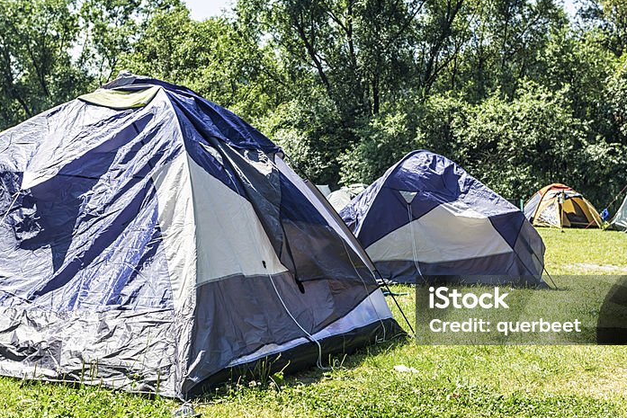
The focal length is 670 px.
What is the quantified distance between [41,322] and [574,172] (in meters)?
21.6

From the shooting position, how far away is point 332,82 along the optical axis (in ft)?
83.0

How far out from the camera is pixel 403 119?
23.1 m

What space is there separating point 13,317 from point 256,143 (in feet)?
7.61

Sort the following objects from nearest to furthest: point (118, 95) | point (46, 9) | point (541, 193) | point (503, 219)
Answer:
point (118, 95)
point (503, 219)
point (541, 193)
point (46, 9)

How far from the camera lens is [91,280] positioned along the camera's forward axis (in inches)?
189

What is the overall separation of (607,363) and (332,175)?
2061cm

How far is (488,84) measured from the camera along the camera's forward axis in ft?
84.9

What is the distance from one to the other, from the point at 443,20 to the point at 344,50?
4.22m

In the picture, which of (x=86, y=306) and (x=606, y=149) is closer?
(x=86, y=306)

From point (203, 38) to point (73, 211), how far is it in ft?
100

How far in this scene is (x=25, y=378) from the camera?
4.51 metres

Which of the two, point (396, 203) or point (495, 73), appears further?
point (495, 73)

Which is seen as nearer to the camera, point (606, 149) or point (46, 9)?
point (606, 149)

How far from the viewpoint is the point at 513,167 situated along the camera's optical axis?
908 inches

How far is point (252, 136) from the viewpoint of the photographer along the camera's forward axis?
18.9 ft

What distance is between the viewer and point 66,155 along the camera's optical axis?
532 cm

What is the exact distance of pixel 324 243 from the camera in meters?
5.74

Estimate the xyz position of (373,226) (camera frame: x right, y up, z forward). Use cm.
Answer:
(79, -22, 872)

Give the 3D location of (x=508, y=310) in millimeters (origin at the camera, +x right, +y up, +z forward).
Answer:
(2130, -1108, 7253)

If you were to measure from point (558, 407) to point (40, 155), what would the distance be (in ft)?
14.0

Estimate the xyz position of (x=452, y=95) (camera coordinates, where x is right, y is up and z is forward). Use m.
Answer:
(5.19, 4.22, 24.78)

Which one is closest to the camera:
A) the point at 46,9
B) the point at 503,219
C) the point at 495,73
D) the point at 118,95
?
the point at 118,95
